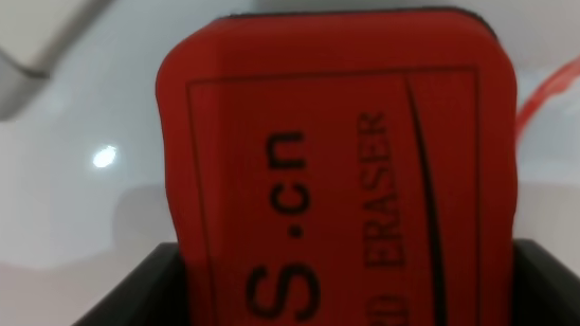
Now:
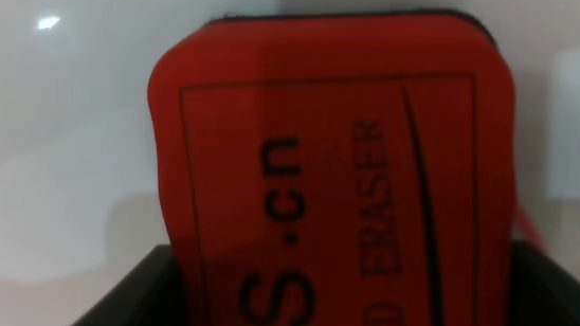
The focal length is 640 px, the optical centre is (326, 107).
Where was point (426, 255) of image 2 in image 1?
moved
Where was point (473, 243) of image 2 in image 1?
moved
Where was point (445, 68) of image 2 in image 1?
moved
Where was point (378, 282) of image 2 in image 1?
moved
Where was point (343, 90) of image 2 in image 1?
moved
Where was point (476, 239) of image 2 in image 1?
moved
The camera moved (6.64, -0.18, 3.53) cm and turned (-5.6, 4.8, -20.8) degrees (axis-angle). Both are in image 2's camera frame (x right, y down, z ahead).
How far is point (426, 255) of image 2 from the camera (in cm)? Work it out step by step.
In image 1: it moved, so can't triangulate
Depth by eye ≈ 9.4 cm
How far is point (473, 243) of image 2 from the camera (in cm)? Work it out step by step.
In image 1: it moved, so can't triangulate
Depth by eye ≈ 9.4 cm
